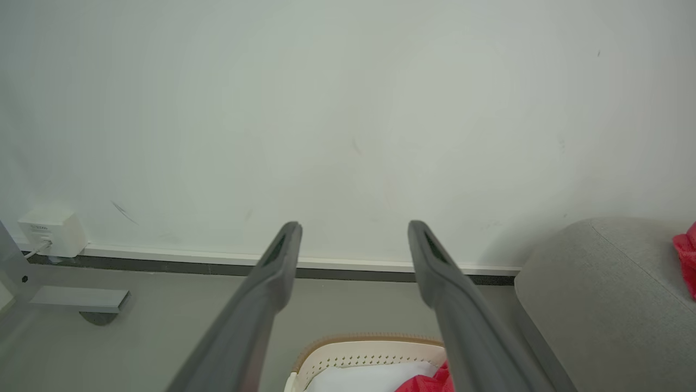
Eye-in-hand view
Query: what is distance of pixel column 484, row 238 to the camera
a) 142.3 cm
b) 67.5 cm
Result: b
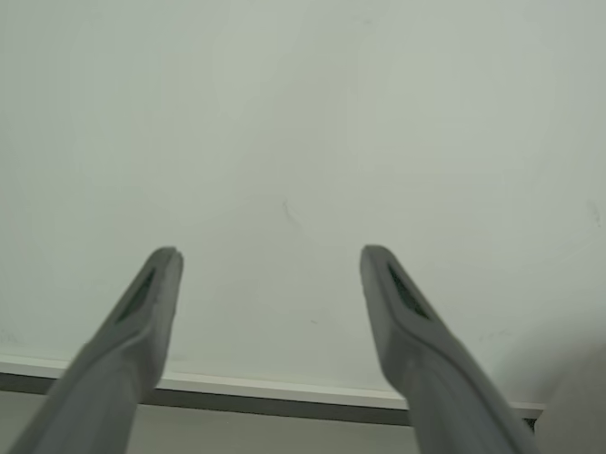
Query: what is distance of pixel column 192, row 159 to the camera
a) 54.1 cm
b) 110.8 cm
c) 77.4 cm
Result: a
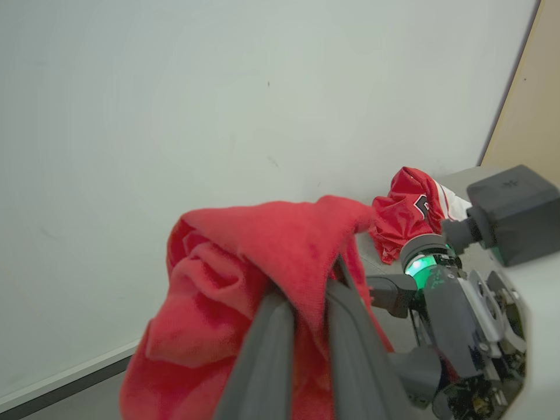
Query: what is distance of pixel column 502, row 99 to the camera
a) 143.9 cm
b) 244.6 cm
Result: a
